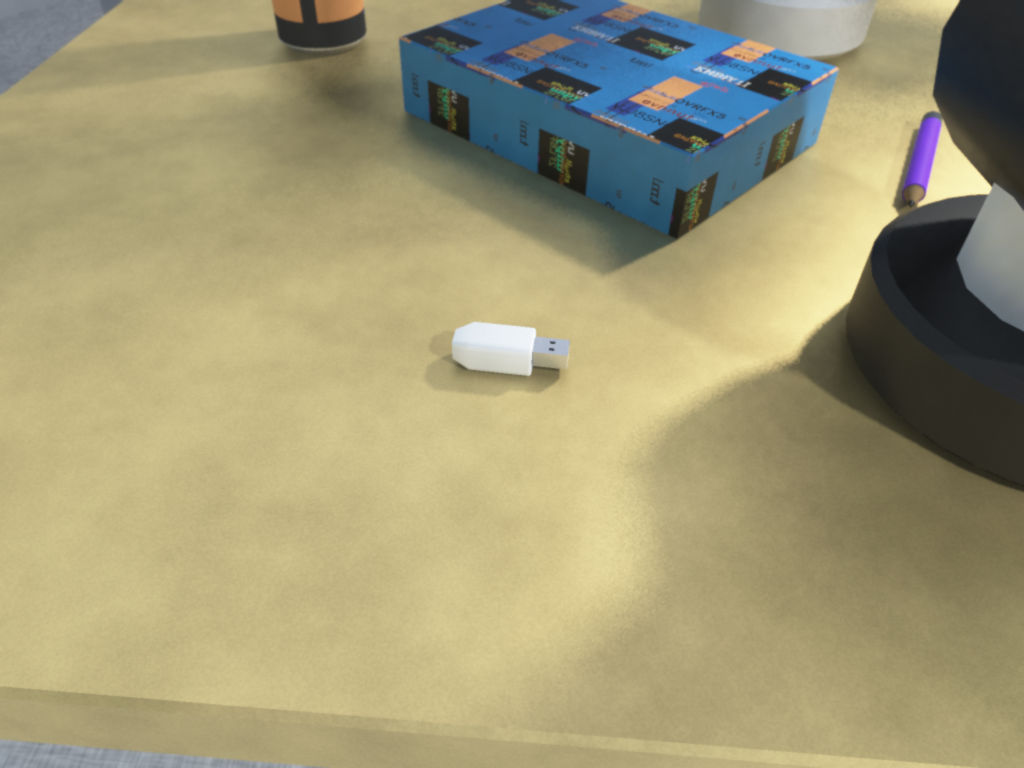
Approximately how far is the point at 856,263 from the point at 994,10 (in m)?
0.112

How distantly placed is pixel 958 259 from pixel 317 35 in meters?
0.364

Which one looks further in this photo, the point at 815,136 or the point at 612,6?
the point at 612,6

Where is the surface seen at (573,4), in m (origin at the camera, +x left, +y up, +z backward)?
(-0.033, 0.205, -0.424)

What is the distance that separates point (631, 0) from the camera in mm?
547

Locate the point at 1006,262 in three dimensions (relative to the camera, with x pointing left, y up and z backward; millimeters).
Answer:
(-147, 36, -233)

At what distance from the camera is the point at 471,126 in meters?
0.382

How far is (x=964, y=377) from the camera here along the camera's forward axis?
0.226 m

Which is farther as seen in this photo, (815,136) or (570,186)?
(815,136)

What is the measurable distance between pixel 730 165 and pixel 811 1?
0.190 m

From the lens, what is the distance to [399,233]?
0.329m

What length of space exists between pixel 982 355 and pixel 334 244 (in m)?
0.235

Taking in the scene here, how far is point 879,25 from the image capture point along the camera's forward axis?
52.0 centimetres

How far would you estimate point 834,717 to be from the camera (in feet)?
0.603

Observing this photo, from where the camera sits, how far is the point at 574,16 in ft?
1.348

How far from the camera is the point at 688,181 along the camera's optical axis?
310 millimetres

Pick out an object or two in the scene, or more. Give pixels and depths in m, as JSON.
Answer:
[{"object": "box", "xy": [618, 102], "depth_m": 0.336}]

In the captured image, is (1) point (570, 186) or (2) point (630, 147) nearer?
(2) point (630, 147)
